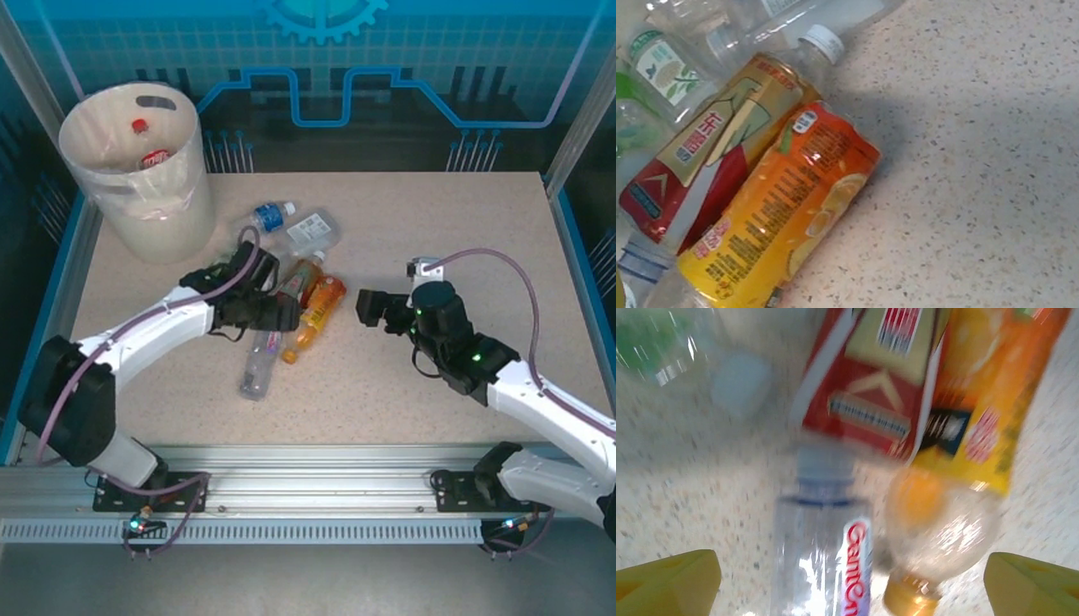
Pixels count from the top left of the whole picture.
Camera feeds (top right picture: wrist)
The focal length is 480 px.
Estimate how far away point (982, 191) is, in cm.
28.6
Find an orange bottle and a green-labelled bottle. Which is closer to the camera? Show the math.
Orange bottle: at (777, 220), depth ~ 26.2 cm
Green-labelled bottle: at (616, 104), depth ~ 37.1 cm
Comparison: 26.2 < 37.1
Answer: orange bottle
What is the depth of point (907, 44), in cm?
36.8
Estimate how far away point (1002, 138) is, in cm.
29.9
